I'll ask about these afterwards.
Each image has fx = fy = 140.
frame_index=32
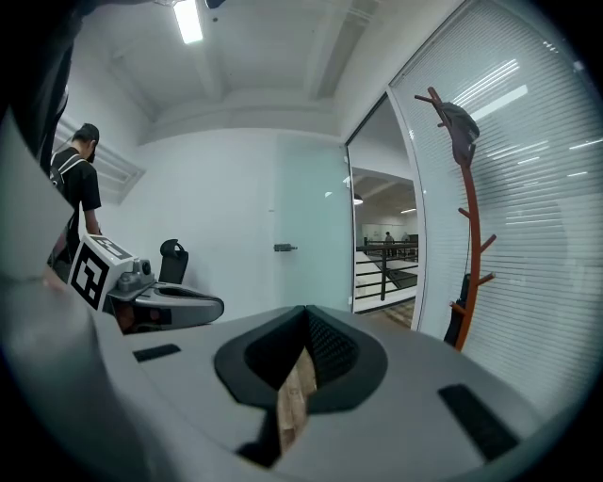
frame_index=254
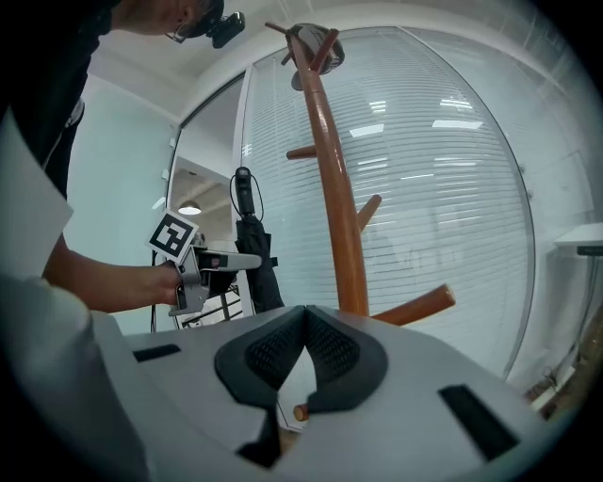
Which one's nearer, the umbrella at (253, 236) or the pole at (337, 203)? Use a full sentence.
From the camera's viewpoint, the closer of the umbrella at (253, 236) and the pole at (337, 203) is the pole.

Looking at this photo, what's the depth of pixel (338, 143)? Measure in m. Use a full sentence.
Relative to the camera, pixel (338, 143) sits at a depth of 0.15 m.

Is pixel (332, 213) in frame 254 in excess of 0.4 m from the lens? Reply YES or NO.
NO

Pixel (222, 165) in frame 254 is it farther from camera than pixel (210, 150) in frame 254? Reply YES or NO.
YES

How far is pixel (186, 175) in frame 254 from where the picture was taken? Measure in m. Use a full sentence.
The camera sees pixel (186, 175) in frame 254 at a depth of 2.53 m.

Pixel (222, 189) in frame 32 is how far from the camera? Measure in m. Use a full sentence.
Relative to the camera, pixel (222, 189) in frame 32 sits at a depth of 1.31 m.

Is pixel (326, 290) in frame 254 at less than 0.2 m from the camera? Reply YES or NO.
NO

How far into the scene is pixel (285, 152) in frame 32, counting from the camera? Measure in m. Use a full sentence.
From the lens, pixel (285, 152) in frame 32 is about 1.44 m away.

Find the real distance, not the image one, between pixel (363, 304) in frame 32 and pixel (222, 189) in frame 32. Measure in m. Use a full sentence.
distance from pixel (363, 304) in frame 32 to pixel (222, 189) in frame 32 is roughly 2.35 m

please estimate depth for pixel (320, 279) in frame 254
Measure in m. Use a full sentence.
The distance from the camera to pixel (320, 279) in frame 254 is 0.41 m.

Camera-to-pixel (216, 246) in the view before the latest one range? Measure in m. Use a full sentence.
Pixel (216, 246) in the view before the latest one lies at roughly 1.29 m from the camera.

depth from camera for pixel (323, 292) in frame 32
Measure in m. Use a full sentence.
Judging by eye, pixel (323, 292) in frame 32 is 1.49 m from the camera.

